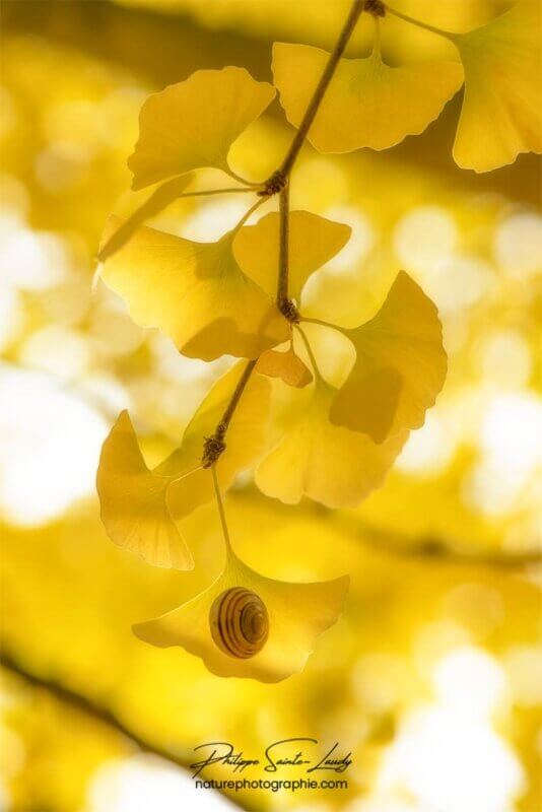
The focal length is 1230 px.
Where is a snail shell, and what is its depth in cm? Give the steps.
Position in the image: (239, 622)
Opposite edges: (232, 587), (245, 659)
Size in pixels = sqrt((245 - 232)**2 + (659 - 587)**2) = 73 px
Actual size ~ 2.0 cm
Distance from the camera = focal length * actual size / size in pixels = 1230 * 2.0 / 73 = 33.7 cm
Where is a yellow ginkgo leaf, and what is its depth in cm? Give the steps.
Position in the image: (251, 623)
Opposite edges: (137, 635), (340, 611)
Size in pixels = sqrt((340 - 137)**2 + (635 - 611)**2) = 204 px
Actual size ~ 5.9 cm
Distance from the camera = focal length * actual size / size in pixels = 1230 * 5.9 / 204 = 35.6 cm
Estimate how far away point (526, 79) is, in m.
0.345
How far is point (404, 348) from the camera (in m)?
0.343
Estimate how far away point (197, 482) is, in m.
0.375
